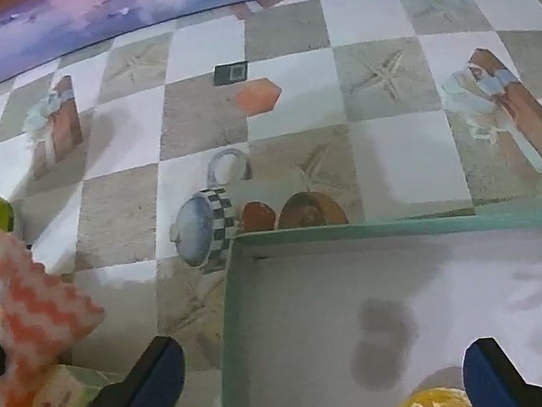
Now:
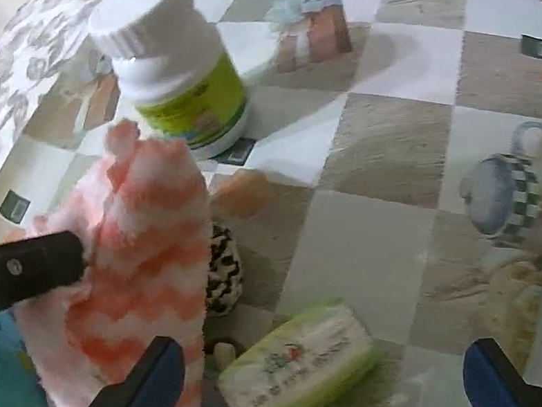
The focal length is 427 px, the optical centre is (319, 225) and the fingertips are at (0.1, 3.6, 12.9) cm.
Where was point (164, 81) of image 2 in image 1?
out of view
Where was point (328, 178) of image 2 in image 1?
[80, 261]
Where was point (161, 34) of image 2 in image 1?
out of view
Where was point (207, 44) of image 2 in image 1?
out of view
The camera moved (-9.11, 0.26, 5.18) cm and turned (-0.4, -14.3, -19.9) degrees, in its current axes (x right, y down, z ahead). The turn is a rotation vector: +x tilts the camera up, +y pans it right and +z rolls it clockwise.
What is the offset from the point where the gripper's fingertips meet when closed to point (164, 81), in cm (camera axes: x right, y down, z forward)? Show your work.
Same point in image 1: out of view, so can't triangulate
Estimated depth ≈ 18.0 cm
Right of the camera ≈ -7.2 cm
Down from the camera ≈ -6.7 cm
From the fingertips = (right, down, depth) − fingertips = (-7.2, -6.7, 18.0) − (0.1, 3.6, 12.9) = (-7.3, -10.3, 5.1) cm
Between the fingers? no
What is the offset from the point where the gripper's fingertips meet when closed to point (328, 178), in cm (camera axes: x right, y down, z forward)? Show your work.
Same point in image 1: (80, 261)
Lens distortion: too large to triangulate
Estimated depth ≈ 21.6 cm
Right of the camera = (x − centre x) × depth / focal length = (328 − 319) × 21.6 / 427 = 0.5 cm
Down from the camera = (y − centre y) × depth / focal length = (178 − 225) × 21.6 / 427 = -2.4 cm
From the fingertips = (right, down, depth) − fingertips = (0.5, -2.4, 21.6) − (0.1, 3.6, 12.9) = (0.4, -6.0, 8.7) cm
Between the fingers? no
